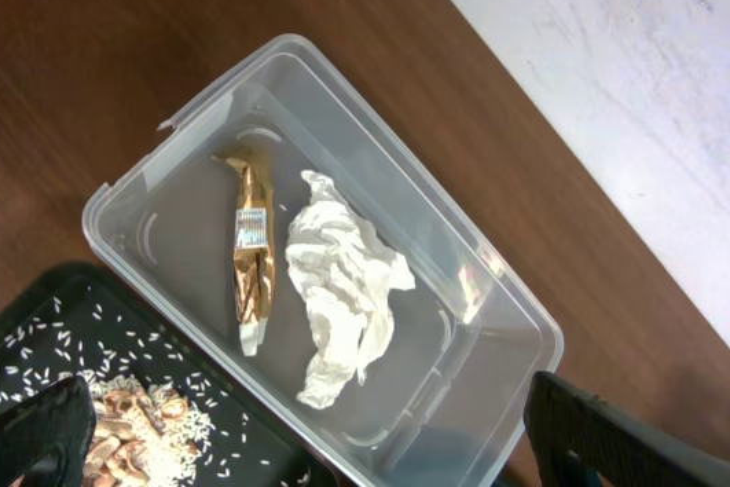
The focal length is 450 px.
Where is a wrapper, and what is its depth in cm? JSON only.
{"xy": [253, 253], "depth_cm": 34.0}
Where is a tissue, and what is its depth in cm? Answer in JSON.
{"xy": [340, 289], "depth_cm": 35.5}
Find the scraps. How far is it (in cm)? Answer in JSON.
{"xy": [140, 418], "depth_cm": 32.5}
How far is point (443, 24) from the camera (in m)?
0.469
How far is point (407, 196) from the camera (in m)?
0.353
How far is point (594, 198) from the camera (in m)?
0.524
